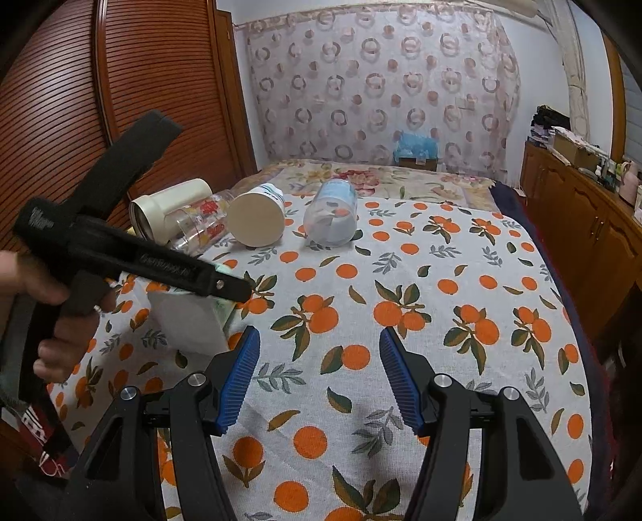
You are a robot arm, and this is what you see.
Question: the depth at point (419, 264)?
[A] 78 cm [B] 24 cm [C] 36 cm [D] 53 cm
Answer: B

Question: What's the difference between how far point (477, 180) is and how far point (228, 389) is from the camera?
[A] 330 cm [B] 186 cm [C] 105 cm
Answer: C

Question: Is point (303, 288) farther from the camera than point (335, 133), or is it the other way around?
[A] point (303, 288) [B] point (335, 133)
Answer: B

